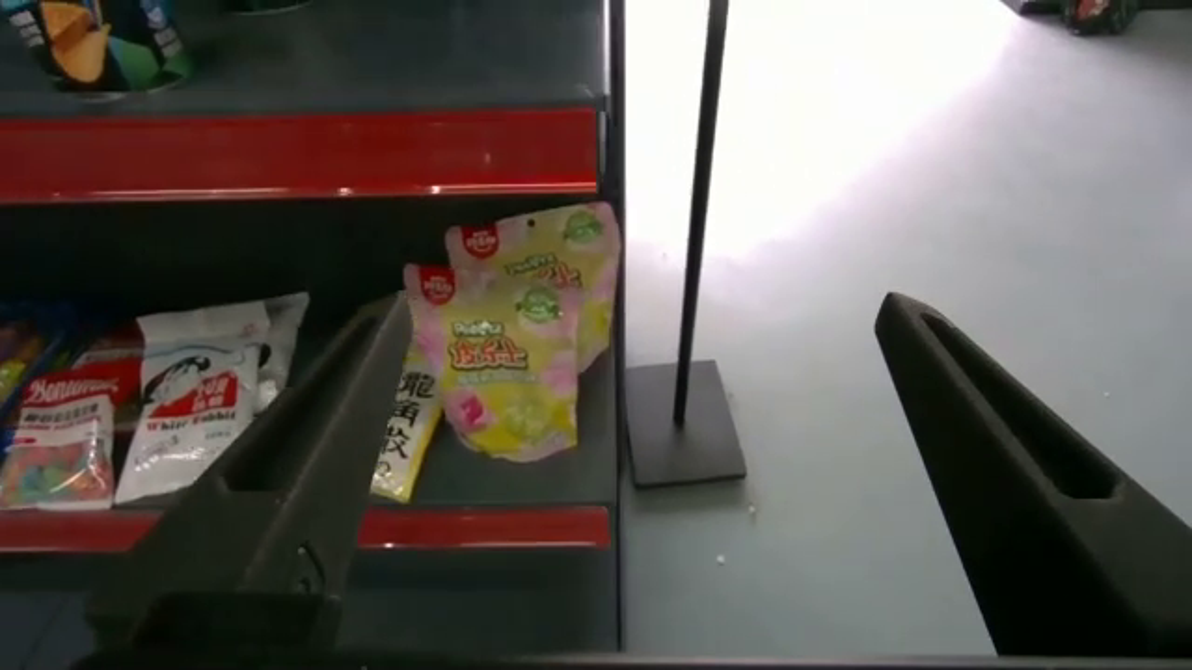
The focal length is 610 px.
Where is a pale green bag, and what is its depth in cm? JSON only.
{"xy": [513, 334], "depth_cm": 56.2}
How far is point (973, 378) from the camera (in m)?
0.101
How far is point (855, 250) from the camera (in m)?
1.646
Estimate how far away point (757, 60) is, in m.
2.232
